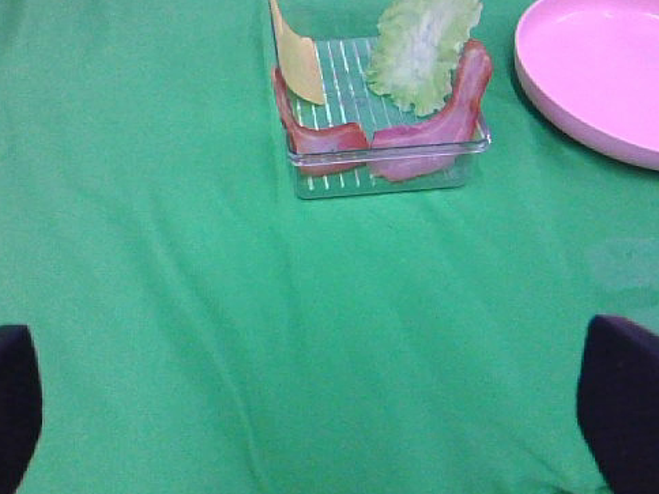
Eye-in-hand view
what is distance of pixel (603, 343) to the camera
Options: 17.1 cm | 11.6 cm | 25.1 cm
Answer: 11.6 cm
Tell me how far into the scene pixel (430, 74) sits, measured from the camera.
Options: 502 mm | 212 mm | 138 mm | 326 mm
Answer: 502 mm
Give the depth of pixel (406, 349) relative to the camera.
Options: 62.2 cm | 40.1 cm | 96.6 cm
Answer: 40.1 cm
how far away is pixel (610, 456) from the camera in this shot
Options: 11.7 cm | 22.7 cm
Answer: 11.7 cm
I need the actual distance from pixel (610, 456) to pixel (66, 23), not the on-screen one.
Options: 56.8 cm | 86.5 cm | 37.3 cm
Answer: 56.8 cm
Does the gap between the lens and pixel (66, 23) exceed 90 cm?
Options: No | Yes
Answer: No
